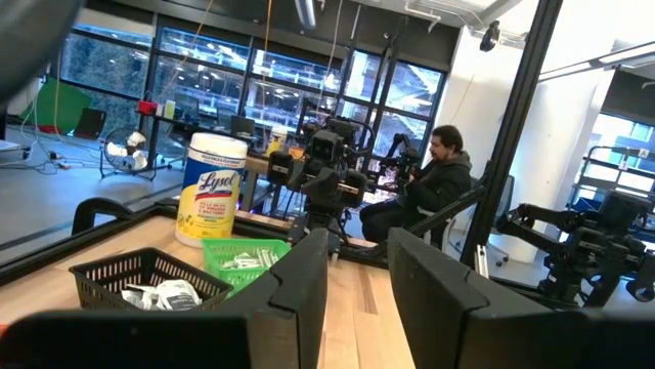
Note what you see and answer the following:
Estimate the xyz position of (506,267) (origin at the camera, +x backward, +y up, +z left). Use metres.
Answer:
(-3.597, -0.864, -1.926)

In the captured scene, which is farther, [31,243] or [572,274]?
[31,243]

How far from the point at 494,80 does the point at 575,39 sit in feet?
2.847

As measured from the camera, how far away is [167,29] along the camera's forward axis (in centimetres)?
414.7

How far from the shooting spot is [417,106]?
426.3 centimetres

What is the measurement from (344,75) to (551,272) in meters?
3.674

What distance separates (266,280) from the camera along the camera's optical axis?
0.070 meters

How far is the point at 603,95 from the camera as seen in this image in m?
3.718

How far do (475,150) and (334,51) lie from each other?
85.03 inches

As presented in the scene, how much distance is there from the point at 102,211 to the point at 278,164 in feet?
1.205

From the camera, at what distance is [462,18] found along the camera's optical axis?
3639 mm

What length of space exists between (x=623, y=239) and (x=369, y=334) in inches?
25.02

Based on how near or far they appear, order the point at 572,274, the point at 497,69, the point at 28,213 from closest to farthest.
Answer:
the point at 572,274 → the point at 28,213 → the point at 497,69

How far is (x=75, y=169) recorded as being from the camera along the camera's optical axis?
3812mm

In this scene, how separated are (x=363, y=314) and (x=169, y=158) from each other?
439.7 centimetres

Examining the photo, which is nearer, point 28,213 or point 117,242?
point 117,242

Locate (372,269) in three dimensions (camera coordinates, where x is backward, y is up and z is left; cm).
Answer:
(-75.9, -18.6, -9.7)

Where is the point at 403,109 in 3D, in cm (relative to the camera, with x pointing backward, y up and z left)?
(-427.6, 101.2, -95.5)

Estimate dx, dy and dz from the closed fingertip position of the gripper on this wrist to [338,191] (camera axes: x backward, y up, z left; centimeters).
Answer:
(-51.6, 1.3, -0.6)

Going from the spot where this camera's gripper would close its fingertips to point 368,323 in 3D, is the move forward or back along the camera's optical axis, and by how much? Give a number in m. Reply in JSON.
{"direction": "forward", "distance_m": 0.416}

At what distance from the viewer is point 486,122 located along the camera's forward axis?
163.17 inches

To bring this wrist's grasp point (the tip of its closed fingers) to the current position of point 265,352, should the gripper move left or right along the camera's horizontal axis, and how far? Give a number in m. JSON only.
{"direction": "left", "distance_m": 0.018}

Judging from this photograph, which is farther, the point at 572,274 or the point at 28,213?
the point at 28,213

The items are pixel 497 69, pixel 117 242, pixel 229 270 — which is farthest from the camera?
pixel 497 69

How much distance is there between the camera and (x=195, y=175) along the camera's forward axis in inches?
24.57

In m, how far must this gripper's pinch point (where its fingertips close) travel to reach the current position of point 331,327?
0.425

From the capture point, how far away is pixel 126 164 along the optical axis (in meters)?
3.920
